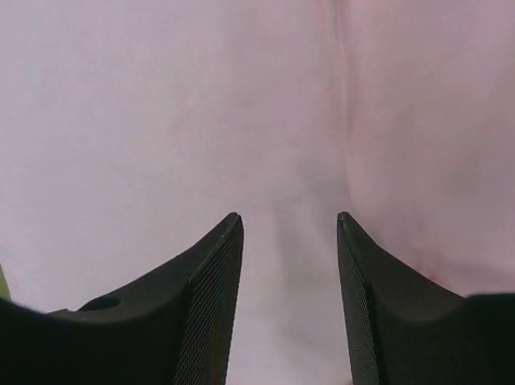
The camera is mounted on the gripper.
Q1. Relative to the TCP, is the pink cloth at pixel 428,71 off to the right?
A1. Yep.

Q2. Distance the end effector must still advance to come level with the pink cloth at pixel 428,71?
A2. 4.5 cm.

